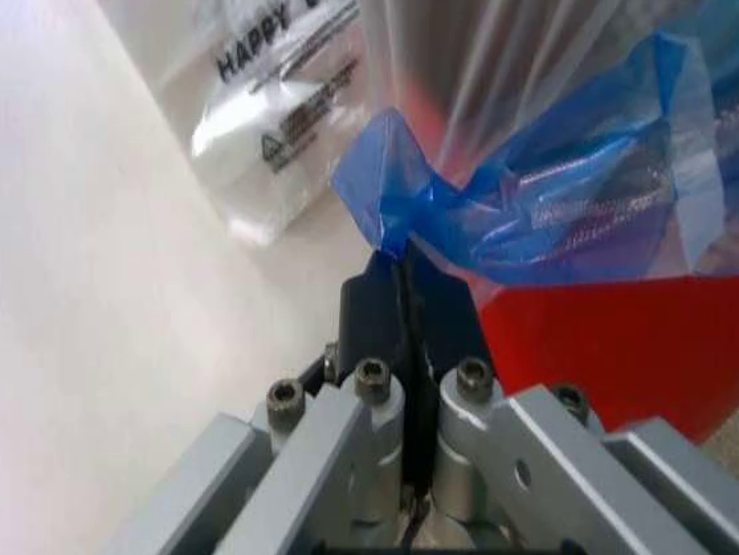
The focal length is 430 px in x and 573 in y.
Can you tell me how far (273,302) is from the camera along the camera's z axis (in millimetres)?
462

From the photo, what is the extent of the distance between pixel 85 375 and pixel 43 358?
0.036 metres

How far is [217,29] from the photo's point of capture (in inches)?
13.66

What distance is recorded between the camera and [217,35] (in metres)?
0.348

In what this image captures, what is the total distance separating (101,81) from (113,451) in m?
0.274

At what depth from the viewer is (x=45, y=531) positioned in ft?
1.415

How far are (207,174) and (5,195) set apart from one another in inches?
6.26

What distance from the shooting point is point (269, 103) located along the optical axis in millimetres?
370

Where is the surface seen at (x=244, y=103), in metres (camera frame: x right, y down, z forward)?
(-0.107, -0.112, 0.365)

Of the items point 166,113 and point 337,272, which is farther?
point 337,272

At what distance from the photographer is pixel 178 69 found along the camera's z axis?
33.9 cm

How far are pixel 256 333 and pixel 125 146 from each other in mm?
186

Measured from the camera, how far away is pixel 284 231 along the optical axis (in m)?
0.440

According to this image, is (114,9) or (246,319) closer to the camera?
(114,9)

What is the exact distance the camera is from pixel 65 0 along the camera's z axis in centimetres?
32.0

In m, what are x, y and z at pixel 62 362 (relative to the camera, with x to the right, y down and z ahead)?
(-0.286, 0.059, 0.393)

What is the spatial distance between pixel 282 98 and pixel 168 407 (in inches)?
10.54

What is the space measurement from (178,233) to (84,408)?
0.524 ft

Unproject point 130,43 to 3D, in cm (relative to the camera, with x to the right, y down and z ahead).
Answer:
(-18.1, -13.3, 31.7)

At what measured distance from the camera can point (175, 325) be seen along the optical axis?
1.397 ft
